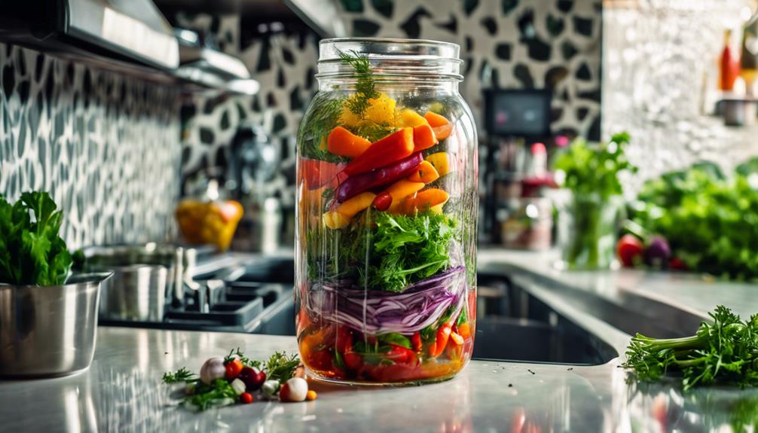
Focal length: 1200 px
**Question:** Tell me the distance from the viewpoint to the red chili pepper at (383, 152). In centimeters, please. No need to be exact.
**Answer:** 76 centimeters.

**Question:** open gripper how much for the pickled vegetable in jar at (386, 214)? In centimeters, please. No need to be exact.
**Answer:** 11 centimeters.

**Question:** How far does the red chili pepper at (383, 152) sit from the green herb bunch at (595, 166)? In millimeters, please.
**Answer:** 790 millimeters.

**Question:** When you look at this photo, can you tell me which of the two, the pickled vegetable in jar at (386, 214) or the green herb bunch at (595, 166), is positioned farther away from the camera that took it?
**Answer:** The green herb bunch.

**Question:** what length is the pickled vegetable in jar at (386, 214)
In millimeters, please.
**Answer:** 223 millimeters.

